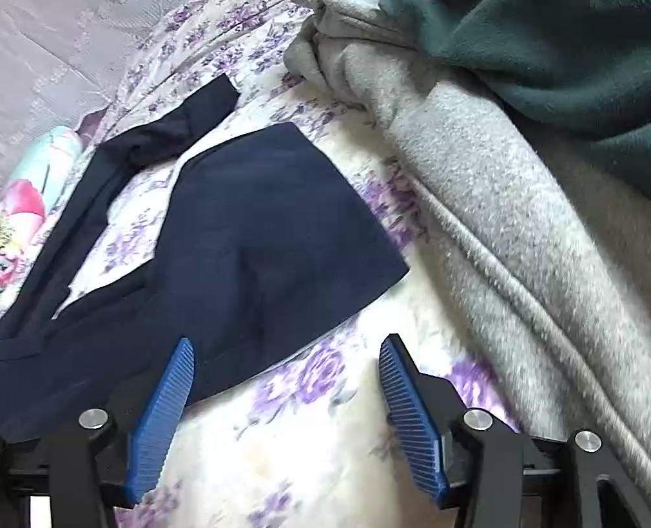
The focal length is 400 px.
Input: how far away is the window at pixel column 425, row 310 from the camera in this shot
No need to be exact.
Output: I don't see any window in this image.
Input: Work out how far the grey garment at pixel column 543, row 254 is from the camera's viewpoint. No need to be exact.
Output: The grey garment at pixel column 543, row 254 sits about 9 cm away.
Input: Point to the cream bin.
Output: I'd need a view that shows the cream bin, and this one doesn't.
